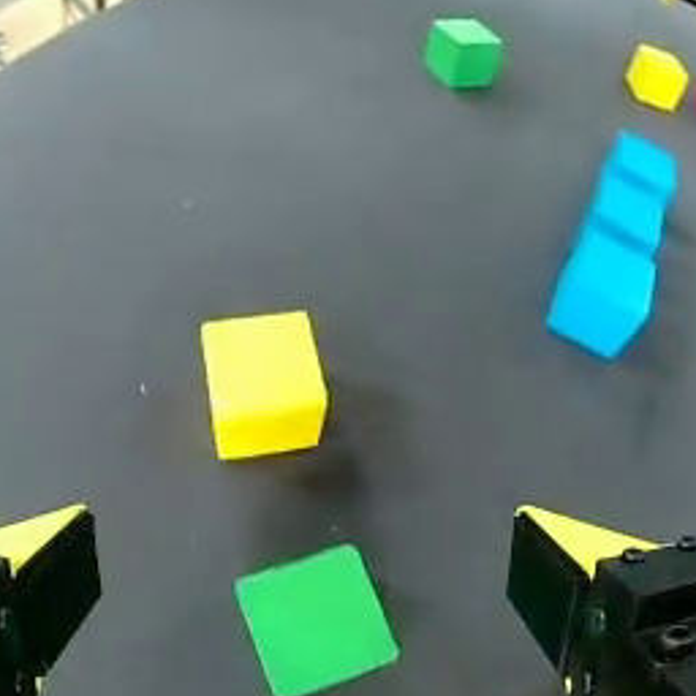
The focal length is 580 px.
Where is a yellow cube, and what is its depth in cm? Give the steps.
Position in the image: (262, 360)
Endpoints: (210, 391), (321, 378)
Apparent size = sqrt((321 - 210)^2 + (391 - 378)^2) = 112 px
Physical size ≈ 2.9 cm
Depth = focal length * physical size / apparent size = 580 * 2.9 / 112 = 15.0 cm
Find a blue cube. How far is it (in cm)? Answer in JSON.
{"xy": [599, 308], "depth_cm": 18.7}
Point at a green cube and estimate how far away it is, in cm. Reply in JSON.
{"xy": [316, 618], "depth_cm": 11.3}
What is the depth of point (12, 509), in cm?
14.7
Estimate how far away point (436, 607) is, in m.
0.143
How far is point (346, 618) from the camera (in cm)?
11.3
